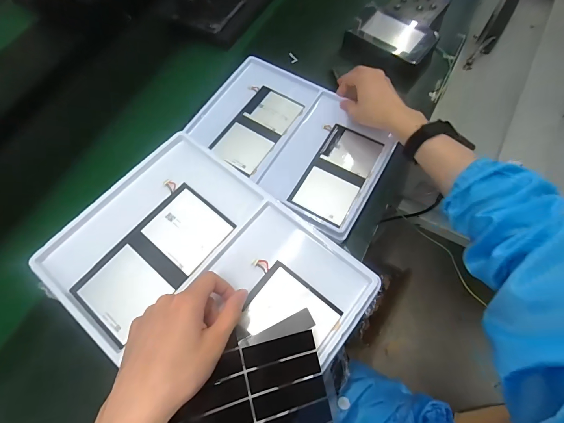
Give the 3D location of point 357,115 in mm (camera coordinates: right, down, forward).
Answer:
(123, -156, 503)

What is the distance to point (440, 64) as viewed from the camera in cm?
63.6

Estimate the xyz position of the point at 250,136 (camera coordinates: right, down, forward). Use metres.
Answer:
(-0.055, -0.129, 0.539)

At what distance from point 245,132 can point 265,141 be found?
0.131ft

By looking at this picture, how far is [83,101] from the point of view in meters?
0.704

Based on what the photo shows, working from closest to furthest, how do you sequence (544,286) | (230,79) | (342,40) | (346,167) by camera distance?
1. (544,286)
2. (346,167)
3. (230,79)
4. (342,40)

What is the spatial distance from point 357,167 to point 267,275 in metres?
0.262

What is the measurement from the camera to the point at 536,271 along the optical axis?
280mm

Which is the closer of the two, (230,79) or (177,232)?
(177,232)

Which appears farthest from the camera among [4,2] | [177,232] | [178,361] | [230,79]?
[4,2]

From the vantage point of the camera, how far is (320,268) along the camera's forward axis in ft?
1.184

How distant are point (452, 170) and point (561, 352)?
239mm

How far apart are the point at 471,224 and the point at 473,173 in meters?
0.062

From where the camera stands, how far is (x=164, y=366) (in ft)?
0.768

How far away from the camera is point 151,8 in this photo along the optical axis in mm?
725

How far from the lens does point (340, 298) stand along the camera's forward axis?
1.119ft

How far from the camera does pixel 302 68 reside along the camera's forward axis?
658mm

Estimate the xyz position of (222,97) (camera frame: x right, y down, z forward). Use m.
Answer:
(-0.108, -0.208, 0.567)

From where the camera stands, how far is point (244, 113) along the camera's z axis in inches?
21.90

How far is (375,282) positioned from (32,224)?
0.593 m

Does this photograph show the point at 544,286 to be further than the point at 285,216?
No

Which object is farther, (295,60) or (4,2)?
(4,2)

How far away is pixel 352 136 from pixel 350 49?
0.225m
